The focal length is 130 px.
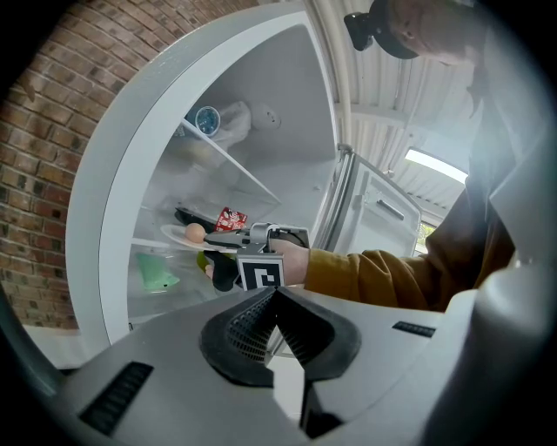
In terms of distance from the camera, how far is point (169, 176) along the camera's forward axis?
357mm

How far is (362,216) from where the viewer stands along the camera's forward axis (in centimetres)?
39.3

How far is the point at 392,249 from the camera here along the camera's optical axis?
0.415m

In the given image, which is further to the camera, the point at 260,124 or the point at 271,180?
the point at 271,180

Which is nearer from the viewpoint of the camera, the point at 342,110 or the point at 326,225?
the point at 326,225

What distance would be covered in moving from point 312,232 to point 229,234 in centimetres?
28.3

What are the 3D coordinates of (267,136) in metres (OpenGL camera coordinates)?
(-0.033, 0.321, -0.437)

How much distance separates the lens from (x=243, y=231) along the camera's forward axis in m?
0.232

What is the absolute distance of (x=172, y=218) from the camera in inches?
15.72

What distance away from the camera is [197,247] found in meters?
0.225

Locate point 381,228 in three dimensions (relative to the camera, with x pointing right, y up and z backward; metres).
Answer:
(0.385, -0.023, -0.406)

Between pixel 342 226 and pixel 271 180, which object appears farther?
pixel 271 180

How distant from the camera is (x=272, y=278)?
13.2 centimetres

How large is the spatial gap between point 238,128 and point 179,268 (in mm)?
544

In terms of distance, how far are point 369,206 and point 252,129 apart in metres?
0.482

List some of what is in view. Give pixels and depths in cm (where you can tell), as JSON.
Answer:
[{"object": "plate", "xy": [178, 238]}, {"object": "egg", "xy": [196, 233], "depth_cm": 25.1}]

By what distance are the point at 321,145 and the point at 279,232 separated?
35.3cm

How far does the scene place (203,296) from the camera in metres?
0.487
